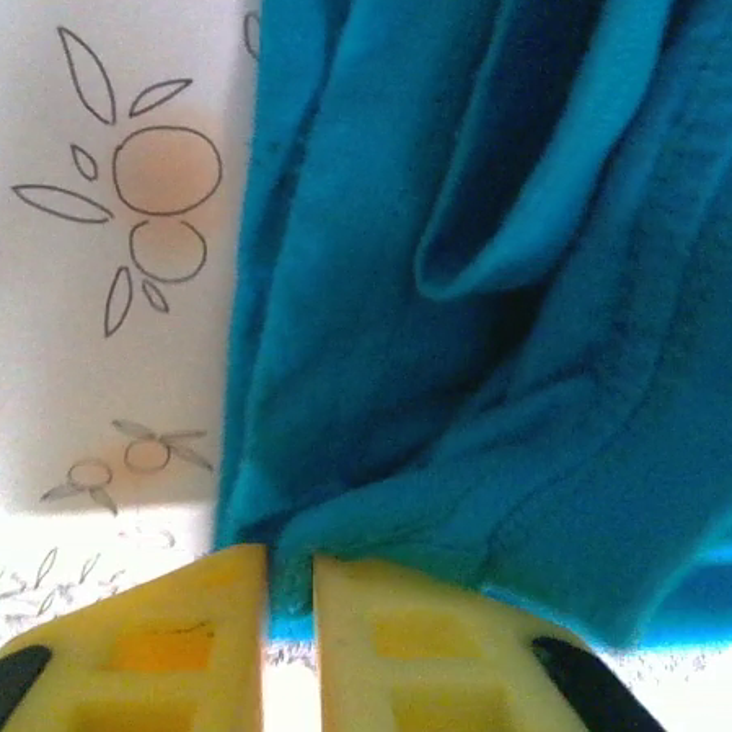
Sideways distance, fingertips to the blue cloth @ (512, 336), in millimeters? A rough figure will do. Approximately 30 millimetres right.
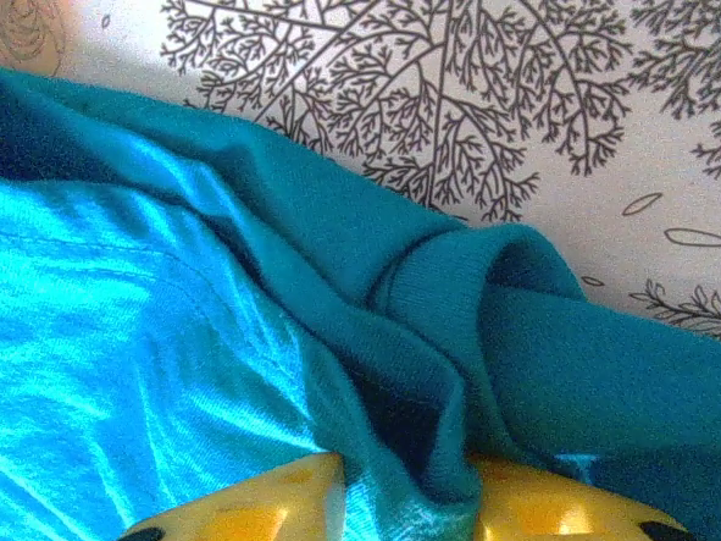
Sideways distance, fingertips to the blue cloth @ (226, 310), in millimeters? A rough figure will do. Approximately 36 millimetres left.
